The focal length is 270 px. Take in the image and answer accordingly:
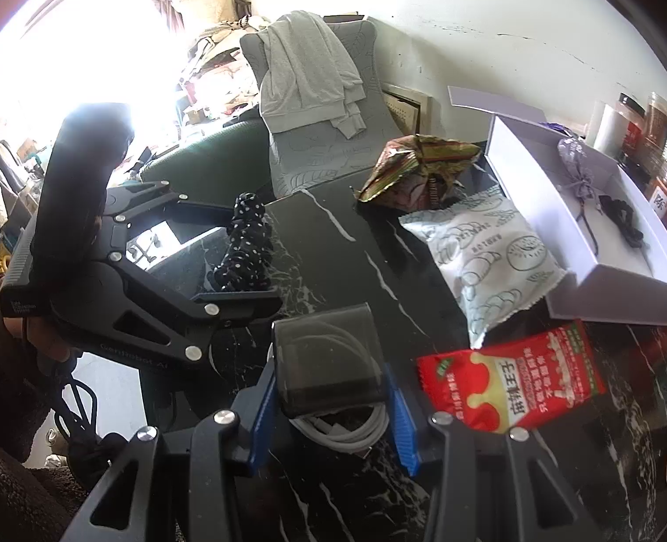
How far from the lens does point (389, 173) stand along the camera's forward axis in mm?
182

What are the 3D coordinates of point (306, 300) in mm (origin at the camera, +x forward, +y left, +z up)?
(174, 18, -19)

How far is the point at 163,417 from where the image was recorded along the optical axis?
0.432 ft

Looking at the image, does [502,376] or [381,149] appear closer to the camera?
[502,376]

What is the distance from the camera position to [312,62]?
63.6 centimetres

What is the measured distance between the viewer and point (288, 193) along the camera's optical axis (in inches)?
28.16

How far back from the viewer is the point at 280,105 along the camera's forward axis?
2.177ft

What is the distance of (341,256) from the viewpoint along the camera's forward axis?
193 millimetres

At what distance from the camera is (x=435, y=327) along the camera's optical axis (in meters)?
0.152

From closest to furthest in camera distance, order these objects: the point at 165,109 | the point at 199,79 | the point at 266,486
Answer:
the point at 266,486, the point at 199,79, the point at 165,109

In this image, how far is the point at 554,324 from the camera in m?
0.139

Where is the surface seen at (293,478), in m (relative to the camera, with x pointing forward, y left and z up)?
(0.107, 0.021, -0.106)

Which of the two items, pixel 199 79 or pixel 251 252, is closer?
pixel 251 252

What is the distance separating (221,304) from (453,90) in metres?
0.551

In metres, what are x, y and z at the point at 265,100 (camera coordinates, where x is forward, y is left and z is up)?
(0.644, 0.193, 0.492)

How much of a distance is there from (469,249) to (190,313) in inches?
5.98

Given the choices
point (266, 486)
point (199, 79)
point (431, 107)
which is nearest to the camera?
point (266, 486)

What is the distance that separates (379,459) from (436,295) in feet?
0.347

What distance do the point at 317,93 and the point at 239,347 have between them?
2.620 feet

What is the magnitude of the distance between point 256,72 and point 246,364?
808mm

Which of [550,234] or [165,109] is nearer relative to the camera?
[550,234]

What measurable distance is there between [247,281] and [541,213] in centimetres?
22.3

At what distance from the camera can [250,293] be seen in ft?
0.466
